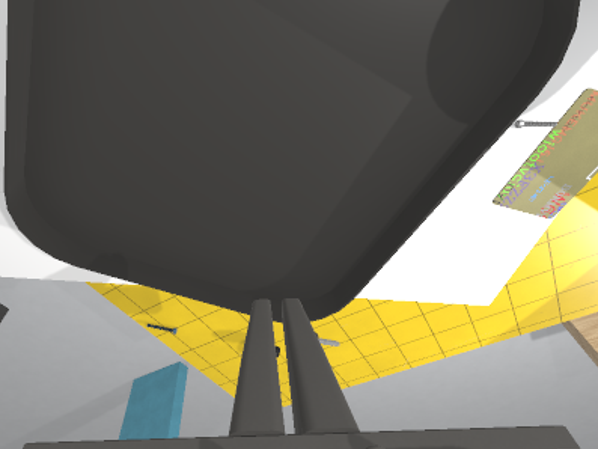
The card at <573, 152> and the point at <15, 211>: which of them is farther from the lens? The card at <573, 152>.
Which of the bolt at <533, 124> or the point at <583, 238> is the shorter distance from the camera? The bolt at <533, 124>.
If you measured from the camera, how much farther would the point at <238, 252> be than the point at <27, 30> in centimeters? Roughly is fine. Approximately 12 centimeters.
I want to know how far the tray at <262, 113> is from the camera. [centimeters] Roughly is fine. Approximately 23 centimeters.
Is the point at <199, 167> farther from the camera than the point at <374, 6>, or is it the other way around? The point at <199, 167>.
